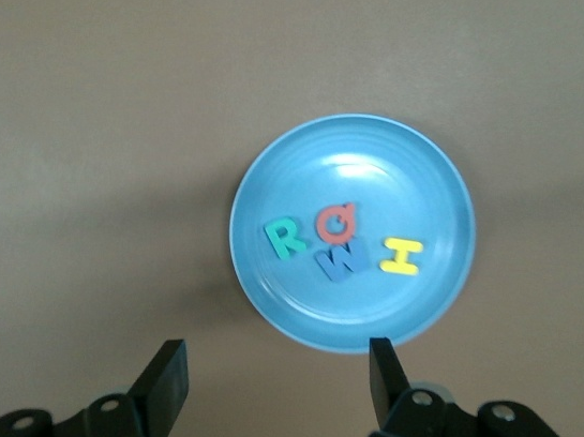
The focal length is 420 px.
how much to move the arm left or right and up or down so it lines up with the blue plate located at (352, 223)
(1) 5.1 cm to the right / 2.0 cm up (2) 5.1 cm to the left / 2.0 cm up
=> 1
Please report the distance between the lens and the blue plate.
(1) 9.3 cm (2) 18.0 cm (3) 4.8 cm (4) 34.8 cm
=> 4
